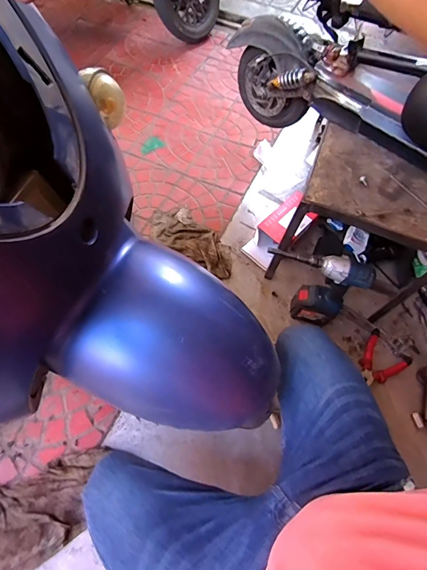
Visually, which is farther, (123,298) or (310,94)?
(310,94)

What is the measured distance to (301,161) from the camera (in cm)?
133.1

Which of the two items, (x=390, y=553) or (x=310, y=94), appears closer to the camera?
(x=390, y=553)

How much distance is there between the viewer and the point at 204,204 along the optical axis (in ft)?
3.972

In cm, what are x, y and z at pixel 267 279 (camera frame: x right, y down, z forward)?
(17.0, -1.7, 107.3)

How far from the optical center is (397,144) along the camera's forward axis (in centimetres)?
83.2

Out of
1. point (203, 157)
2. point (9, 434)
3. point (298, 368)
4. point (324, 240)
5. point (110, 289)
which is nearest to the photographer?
point (110, 289)

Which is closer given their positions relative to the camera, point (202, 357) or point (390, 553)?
point (390, 553)

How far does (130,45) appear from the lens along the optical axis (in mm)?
1662

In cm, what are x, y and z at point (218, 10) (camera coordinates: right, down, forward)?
(2.4, -138.6, 172.7)

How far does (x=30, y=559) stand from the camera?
69.8cm

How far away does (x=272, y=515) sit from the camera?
20.55 inches

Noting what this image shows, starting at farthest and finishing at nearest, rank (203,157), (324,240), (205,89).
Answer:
(205,89)
(203,157)
(324,240)

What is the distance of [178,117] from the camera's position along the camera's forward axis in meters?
1.460

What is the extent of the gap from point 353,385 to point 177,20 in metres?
1.785

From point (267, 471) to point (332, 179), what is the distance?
719 millimetres

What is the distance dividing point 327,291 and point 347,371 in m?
0.314

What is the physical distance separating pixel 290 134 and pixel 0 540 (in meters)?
1.541

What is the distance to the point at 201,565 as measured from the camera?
490 mm

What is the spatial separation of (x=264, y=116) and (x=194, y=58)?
857 millimetres

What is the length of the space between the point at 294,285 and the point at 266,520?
0.683m

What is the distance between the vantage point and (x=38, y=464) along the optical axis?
79.3 centimetres

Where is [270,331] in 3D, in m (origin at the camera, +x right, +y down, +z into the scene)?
(0.166, 0.137, 0.999)
